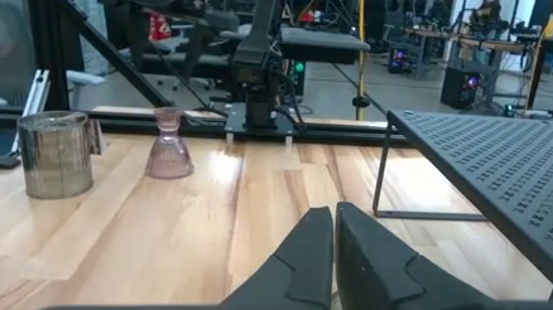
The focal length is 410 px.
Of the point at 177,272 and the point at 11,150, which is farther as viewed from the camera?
the point at 11,150

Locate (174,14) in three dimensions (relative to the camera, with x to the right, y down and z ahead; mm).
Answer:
(-128, -178, 523)

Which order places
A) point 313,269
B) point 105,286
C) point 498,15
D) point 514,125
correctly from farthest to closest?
point 498,15 > point 514,125 > point 105,286 > point 313,269

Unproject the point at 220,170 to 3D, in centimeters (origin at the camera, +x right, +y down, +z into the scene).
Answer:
(-8.2, 2.3, 61.3)

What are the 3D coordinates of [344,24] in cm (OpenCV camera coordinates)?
(25.8, -49.6, 153.6)

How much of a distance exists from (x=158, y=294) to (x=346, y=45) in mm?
897

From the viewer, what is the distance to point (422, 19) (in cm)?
408.0

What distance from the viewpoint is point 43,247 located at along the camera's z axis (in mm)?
412

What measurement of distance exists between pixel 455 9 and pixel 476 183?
170.88 inches

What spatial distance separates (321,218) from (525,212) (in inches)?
8.06

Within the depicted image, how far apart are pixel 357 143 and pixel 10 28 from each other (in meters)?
1.211

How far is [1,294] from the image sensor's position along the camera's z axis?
35.0 centimetres

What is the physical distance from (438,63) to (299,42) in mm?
3588

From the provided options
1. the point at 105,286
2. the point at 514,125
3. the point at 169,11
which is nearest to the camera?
the point at 105,286

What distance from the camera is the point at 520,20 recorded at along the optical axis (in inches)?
144.85

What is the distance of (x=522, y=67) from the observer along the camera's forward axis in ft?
10.455

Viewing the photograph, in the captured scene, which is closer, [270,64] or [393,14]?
[270,64]

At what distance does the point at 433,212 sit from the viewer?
20.54 inches

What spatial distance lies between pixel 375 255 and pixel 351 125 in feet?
2.401

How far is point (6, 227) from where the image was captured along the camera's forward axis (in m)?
0.442

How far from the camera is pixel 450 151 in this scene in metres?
0.337

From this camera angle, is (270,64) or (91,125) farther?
(270,64)

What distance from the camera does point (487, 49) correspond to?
3.358m
